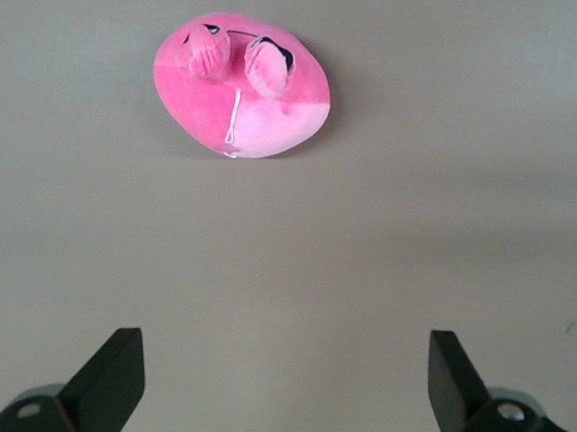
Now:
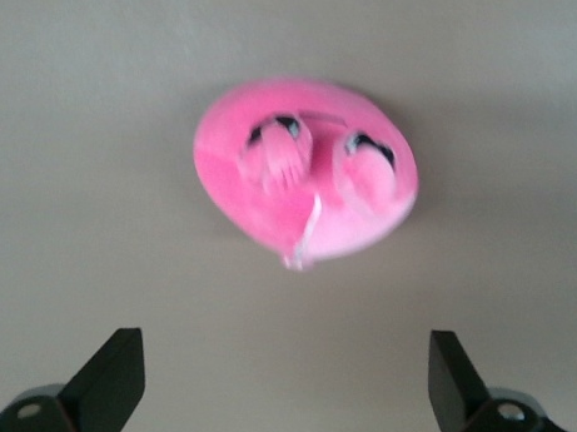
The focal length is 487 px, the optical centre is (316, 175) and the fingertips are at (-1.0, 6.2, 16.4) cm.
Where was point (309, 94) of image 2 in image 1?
[237, 19]
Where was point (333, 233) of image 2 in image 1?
[251, 120]
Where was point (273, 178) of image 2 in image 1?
[194, 60]
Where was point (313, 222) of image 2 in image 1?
[236, 111]
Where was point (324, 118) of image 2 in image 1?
[245, 33]
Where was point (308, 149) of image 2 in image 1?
[227, 49]
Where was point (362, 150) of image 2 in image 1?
[262, 45]
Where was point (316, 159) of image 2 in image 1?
[235, 60]
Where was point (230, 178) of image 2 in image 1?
[177, 84]
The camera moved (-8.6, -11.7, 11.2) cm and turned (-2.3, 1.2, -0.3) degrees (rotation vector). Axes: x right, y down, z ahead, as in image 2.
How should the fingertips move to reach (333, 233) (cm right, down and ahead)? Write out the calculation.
Match in image 1: (251, 120)
Lens distortion: small
With the camera's turn undone = (251, 120) rotated by (2.3, -1.2, 0.3) degrees = (241, 100)
Disparity in y = 100 − 233 = -133 px
Pixels from centre = 100 − 175 = -75 px
Depth = (focal length × move down − pixels from centre × move ahead) ÷ disparity = (487 × (-11.7) − (-75) × 11.2) ÷ (-133) = (-5697.9 − (-840)) ÷ (-133) = -4857.9 ÷ (-133) = 36.5 cm
Right of the camera = (x − centre x) × depth ÷ focal length = (333 − 316) × 36.5 ÷ 487 = 1.3 cm
Down from the camera = (y − centre y) × depth ÷ focal length = (233 − 175) × 36.5 ÷ 487 = 4.3 cm
From the fingertips = (right, down, depth) − fingertips = (1.3, 4.3, 36.5) − (-1.0, 6.2, 16.4) = (2.3, -1.9, 20.1) cm
Is that point where the fingertips would close? no
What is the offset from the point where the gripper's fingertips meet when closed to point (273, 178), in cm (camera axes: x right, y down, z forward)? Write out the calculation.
Match in image 1: (194, 60)
Lens distortion: small
With the camera's turn undone = (194, 60) rotated by (2.3, -1.2, 0.3) degrees = (182, 38)
Disparity in y = 38 − 178 = -140 px
Pixels from centre = 38 − 175 = -137 px
Depth = (focal length × move down − pixels from centre × move ahead) ÷ disparity = (487 × (-11.7) − (-137) × 11.2) ÷ (-140) = (-5697.9 − (-1534.4)) ÷ (-140) = -4163.5 ÷ (-140) = 29.7 cm
Right of the camera = (x − centre x) × depth ÷ focal length = (273 − 316) × 29.7 ÷ 487 = -2.6 cm
Down from the camera = (y − centre y) × depth ÷ focal length = (178 − 175) × 29.7 ÷ 487 = 0.2 cm
From the fingertips = (right, down, depth) − fingertips = (-2.6, 0.2, 29.7) − (-1.0, 6.2, 16.4) = (-1.6, -6.0, 13.3) cm
Is that point where the fingertips would close? no
